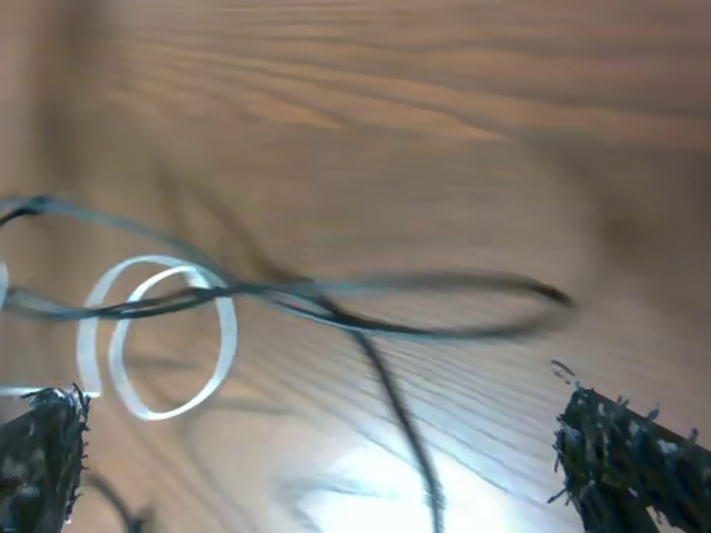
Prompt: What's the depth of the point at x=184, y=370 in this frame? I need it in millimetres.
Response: 336 mm

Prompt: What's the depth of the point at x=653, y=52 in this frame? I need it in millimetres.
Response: 233 mm

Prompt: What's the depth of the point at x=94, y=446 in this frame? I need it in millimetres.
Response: 370 mm

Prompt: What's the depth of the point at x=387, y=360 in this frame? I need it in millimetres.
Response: 268 mm

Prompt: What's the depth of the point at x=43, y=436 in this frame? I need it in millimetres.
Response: 77 mm

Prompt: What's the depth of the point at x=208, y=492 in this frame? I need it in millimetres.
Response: 310 mm

